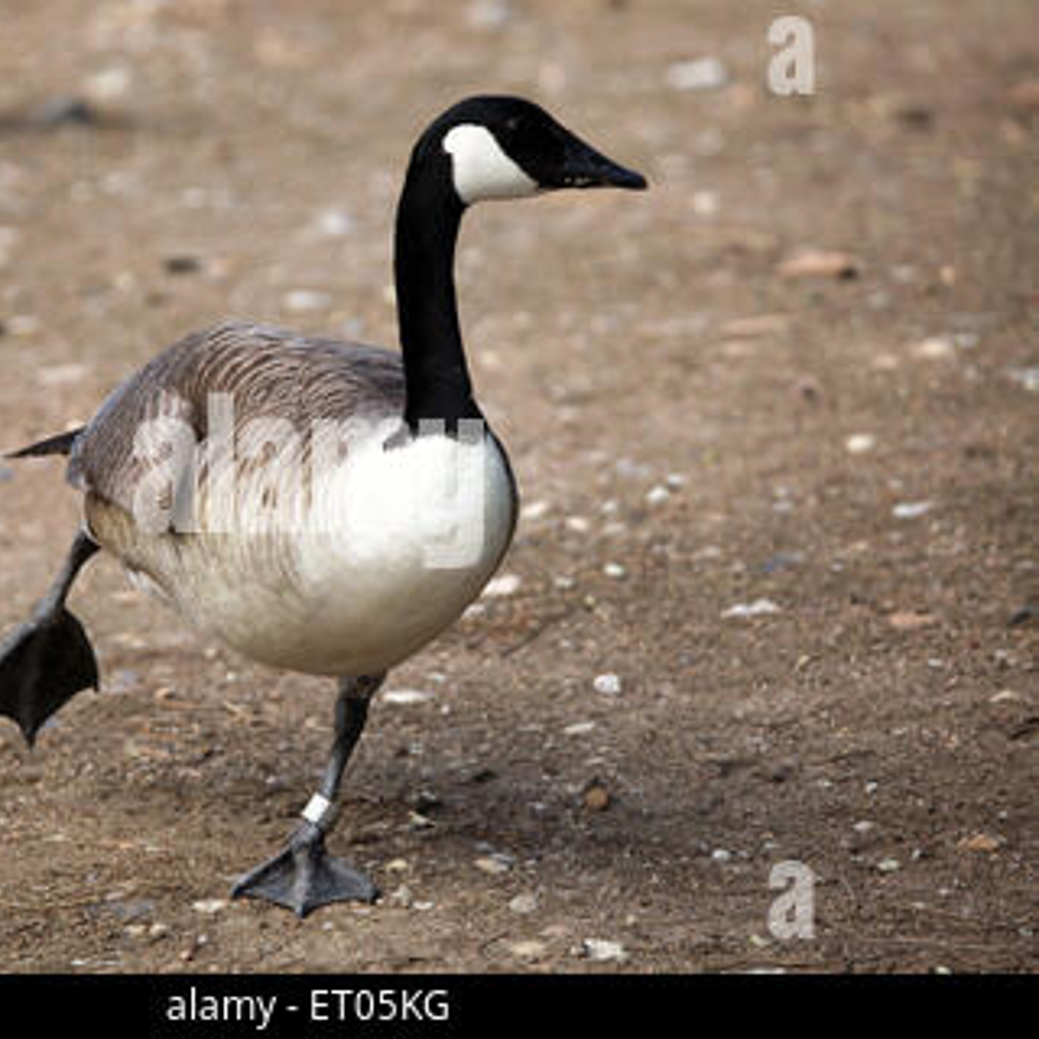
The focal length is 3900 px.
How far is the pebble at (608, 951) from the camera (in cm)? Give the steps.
Edges: (583, 949), (627, 953)
Actual span ≈ 8.5 cm
Span in the image = √((627 - 583)² + (953 - 949)²) = 44 px
Depth = focal length × actual span / span in the image = 3900 × 8.5 / 44 = 753.4 cm
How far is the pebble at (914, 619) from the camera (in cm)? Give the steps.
Edges: (887, 621), (937, 621)
Actual span ≈ 13.0 cm
Span in the image = 937 - 887 = 50 px
Depth = focal length × actual span / span in the image = 3900 × 13.0 / 50 = 1014.0 cm
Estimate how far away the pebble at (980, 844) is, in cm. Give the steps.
Edges: (959, 841), (1001, 844)
Actual span ≈ 8.8 cm
Span in the image = √((1001 - 959)² + (844 - 841)²) = 42 px
Depth = focal length × actual span / span in the image = 3900 × 8.8 / 42 = 817.1 cm
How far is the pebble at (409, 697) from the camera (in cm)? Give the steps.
Edges: (381, 697), (430, 697)
Actual span ≈ 12.7 cm
Span in the image = 430 - 381 = 49 px
Depth = focal length × actual span / span in the image = 3900 × 12.7 / 49 = 1010.8 cm
